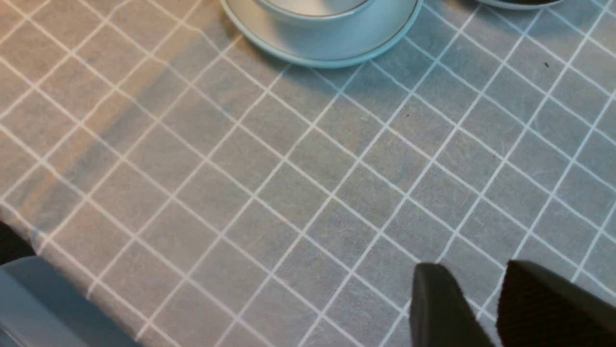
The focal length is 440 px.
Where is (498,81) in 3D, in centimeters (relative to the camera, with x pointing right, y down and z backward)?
(16.0, -8.8, -38.5)

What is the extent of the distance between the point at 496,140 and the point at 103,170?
0.317 metres

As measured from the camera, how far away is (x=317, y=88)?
0.366 m

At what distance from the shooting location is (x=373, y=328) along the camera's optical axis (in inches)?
12.73

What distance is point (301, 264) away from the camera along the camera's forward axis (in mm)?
329

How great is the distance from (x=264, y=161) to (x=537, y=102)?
24.4 cm

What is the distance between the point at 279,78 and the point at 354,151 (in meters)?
0.088

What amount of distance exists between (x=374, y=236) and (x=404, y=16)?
7.40 inches

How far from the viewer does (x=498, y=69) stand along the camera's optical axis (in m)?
0.388

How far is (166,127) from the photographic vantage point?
0.344 m

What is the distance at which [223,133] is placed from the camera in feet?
1.142

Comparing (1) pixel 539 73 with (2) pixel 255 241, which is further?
(1) pixel 539 73

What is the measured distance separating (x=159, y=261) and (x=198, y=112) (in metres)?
0.119

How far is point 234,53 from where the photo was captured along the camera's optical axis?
36.6 centimetres

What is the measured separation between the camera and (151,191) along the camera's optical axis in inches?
13.05

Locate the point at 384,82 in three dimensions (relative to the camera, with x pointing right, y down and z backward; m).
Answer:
(0.059, -0.085, -0.374)

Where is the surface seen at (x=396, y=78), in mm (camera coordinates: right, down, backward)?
(69, -89, -376)

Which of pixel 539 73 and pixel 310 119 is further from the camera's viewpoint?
pixel 539 73

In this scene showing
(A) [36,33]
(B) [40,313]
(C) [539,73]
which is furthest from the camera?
(B) [40,313]

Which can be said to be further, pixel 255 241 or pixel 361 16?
pixel 361 16

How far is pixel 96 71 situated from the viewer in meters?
0.350

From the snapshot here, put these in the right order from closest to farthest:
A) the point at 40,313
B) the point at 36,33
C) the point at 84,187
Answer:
the point at 84,187
the point at 36,33
the point at 40,313

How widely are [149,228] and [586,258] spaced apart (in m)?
0.344
